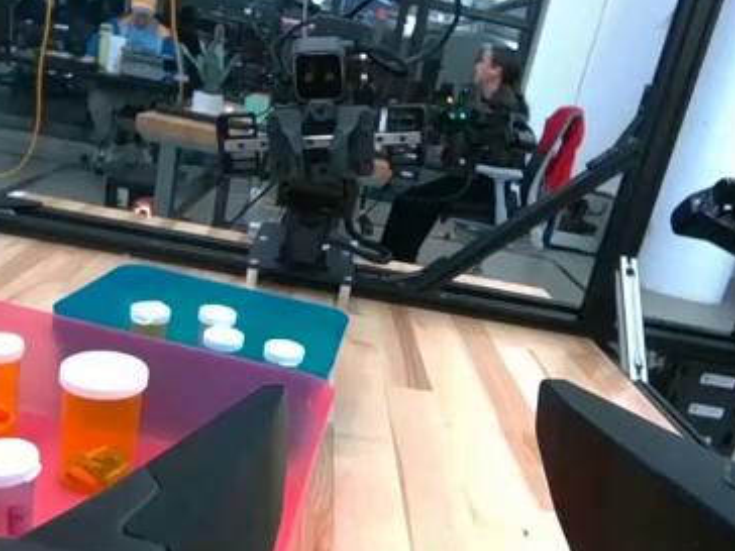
### camera to the point at column 124, row 414 longer than camera to the point at column 598, row 39?
no

### camera to the point at column 51, row 23 longer than camera to the point at column 194, row 140?
yes

### camera to the point at column 311, row 245 longer than camera to the point at column 267, row 5?
no

### Camera-to-point at column 31, row 196 range?
2.7 ft

